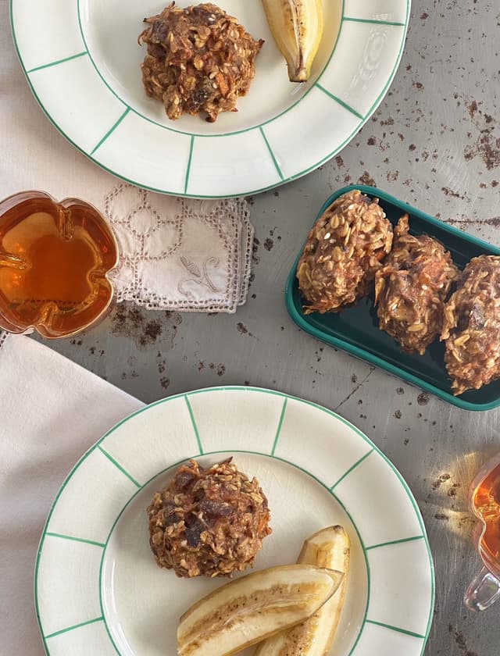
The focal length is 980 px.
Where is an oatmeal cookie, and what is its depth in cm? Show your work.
Position in the image: (414, 289)
Endpoints: (406, 214), (409, 351)
Size in the image = sqrt((409 - 406)^2 + (351 - 214)^2) = 137 px
Actual size ≈ 7.0 cm
Depth = focal length * actual size / size in the image = 980 * 7.0 / 137 = 50.1 cm
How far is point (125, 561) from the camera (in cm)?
52.1
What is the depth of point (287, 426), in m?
0.511
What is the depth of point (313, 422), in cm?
50.9
